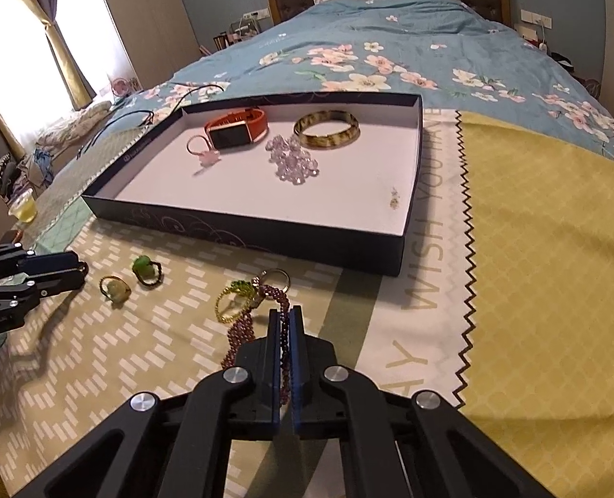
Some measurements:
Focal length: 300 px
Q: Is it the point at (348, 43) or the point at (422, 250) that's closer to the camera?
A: That's the point at (422, 250).
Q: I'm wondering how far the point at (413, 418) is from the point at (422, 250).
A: Roughly 11.6 cm.
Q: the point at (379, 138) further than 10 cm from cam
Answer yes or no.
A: yes
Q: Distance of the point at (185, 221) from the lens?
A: The depth is 18.9 cm.
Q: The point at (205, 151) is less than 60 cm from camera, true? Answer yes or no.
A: yes
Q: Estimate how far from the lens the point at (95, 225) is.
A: 24.8 cm or so.
